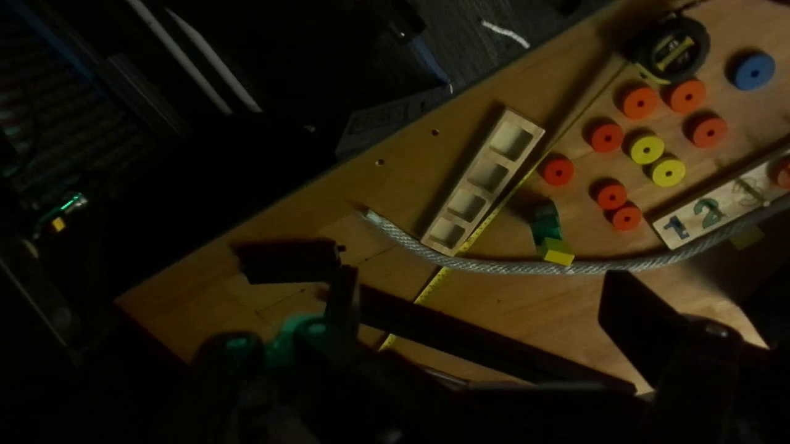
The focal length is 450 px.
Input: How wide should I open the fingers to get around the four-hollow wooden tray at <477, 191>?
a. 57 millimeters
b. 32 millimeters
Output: a.
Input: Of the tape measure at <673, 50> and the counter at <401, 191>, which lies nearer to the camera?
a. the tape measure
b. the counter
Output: a.
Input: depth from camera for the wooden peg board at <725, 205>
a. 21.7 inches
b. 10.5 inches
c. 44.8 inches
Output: a.
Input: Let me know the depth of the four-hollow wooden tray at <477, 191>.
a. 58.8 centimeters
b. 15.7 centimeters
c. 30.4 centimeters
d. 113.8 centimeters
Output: a.
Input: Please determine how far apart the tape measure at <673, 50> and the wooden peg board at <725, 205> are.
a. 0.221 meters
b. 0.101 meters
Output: a.
